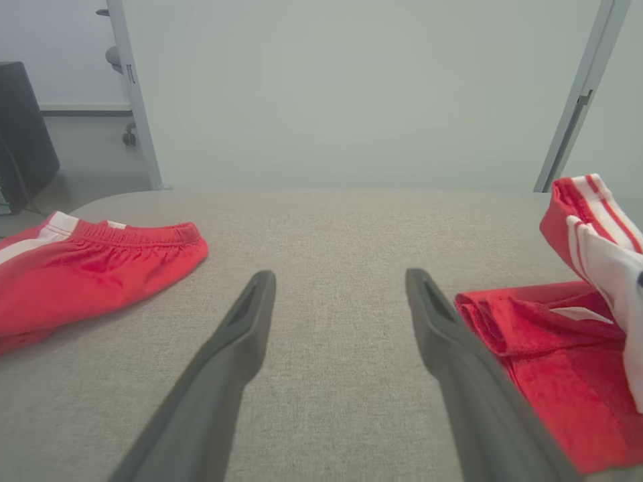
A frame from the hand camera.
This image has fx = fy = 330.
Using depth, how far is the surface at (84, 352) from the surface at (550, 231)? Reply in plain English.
Measured in 3D, the distance from the surface at (84, 352) to the surface at (550, 231) is 34.6 centimetres.

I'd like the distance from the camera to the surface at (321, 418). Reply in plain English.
The depth of the surface at (321, 418) is 20.0 centimetres.

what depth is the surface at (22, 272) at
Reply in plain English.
Seen from the camera, the surface at (22, 272) lies at a depth of 24.6 centimetres.

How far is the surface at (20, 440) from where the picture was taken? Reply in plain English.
From the lens, the surface at (20, 440) is about 19.2 centimetres away.

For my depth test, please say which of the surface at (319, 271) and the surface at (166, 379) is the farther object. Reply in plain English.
Between the surface at (319, 271) and the surface at (166, 379), the one lying at greater depth is the surface at (319, 271).

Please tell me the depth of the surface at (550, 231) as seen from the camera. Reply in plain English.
The camera sees the surface at (550, 231) at a depth of 22.4 centimetres.

